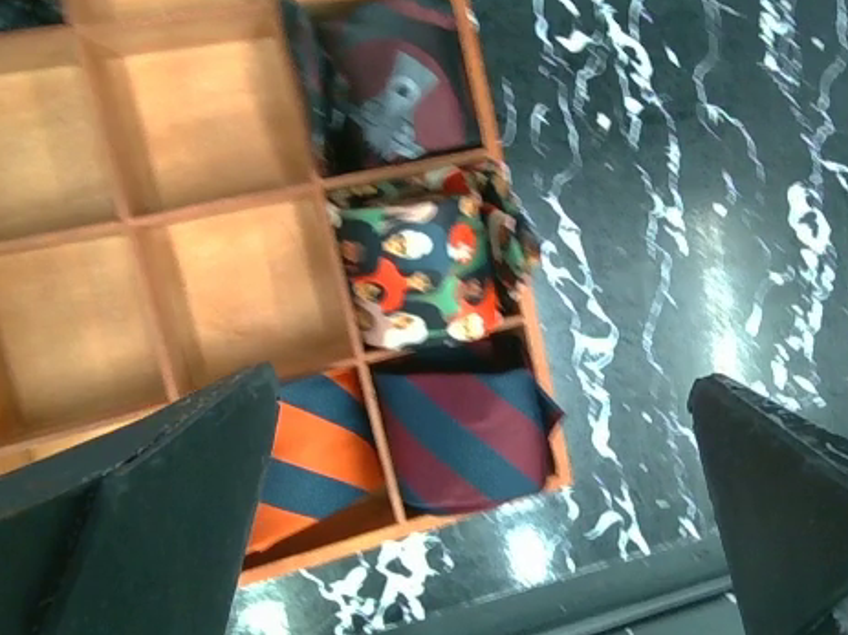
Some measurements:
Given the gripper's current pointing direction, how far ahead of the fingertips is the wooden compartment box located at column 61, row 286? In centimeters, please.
14.1 centimeters
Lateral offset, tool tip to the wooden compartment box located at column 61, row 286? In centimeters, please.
21.0 centimeters to the left
